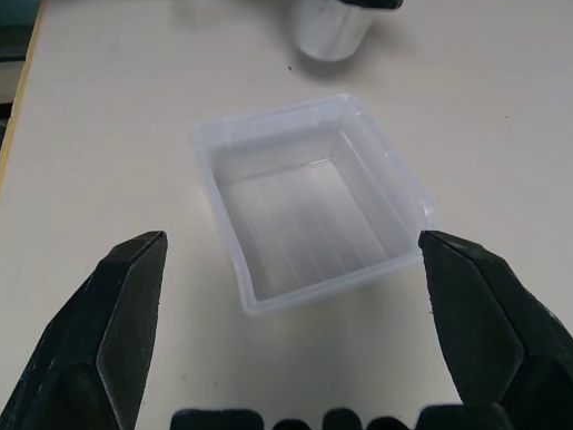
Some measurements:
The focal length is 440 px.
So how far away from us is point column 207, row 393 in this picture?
about 20 centimeters
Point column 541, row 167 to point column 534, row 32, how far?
about 20 centimeters
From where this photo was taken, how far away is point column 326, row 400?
about 21 centimeters
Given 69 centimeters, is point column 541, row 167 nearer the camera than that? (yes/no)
yes
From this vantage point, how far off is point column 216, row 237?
about 26 centimeters
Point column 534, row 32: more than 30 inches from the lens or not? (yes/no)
no
